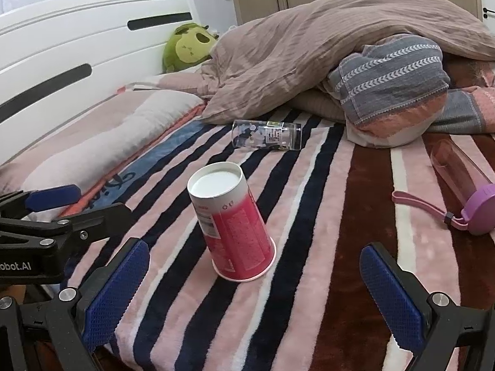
Looking from the bottom of the picture upward, is the green plush toy seen earlier than the cup?
No
If the goal is to get the pillow at <109, 136> farther from the photo's vertical midline, should I tap its left or right side?
Right
Would a photo of the green plush toy taken from the same distance as one of the cup show it smaller?
No
If the rule is 'grab the cup unless it is farther from the camera than the green plush toy', should the cup be grabbed?
Yes
Pulled directly away from the camera, would the cup lead the way ahead of the green plush toy?
No
Scanned at equal distance, which of the green plush toy or the cup would fill more pixels of a time-of-flight sensor's image?
The green plush toy
